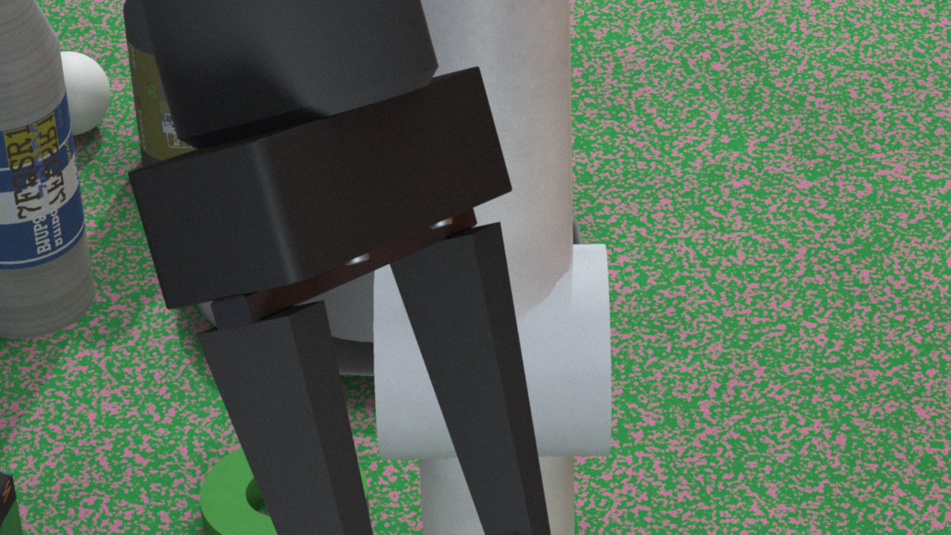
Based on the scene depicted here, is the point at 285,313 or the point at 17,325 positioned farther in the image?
the point at 17,325

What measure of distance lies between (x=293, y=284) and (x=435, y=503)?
0.45 metres

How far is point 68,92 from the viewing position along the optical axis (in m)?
1.33

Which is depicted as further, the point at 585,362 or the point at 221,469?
the point at 221,469

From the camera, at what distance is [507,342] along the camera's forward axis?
0.58 m

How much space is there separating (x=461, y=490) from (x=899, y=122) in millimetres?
482

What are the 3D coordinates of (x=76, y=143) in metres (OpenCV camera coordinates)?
(-0.203, -0.063, 1.352)

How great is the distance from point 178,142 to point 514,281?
435 mm

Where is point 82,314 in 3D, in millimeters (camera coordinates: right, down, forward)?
(-183, 22, 1237)

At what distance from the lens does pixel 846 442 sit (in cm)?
115.2

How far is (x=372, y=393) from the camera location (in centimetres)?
118.7

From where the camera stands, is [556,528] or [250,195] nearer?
[250,195]

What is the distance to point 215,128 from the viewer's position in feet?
1.72

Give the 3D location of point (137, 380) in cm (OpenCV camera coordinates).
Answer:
(-15.3, 5.1, 119.8)

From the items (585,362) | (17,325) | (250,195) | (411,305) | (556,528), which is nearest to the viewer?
(250,195)

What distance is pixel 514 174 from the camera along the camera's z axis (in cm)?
88.6

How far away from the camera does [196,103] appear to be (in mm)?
525

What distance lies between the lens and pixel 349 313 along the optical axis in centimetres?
122.7

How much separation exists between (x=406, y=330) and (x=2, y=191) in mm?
332

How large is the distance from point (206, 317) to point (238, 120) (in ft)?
2.27

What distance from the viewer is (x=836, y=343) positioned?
1.21 meters

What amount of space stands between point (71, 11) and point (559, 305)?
62.1 cm

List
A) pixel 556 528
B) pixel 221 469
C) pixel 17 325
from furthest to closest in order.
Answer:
pixel 17 325 → pixel 221 469 → pixel 556 528
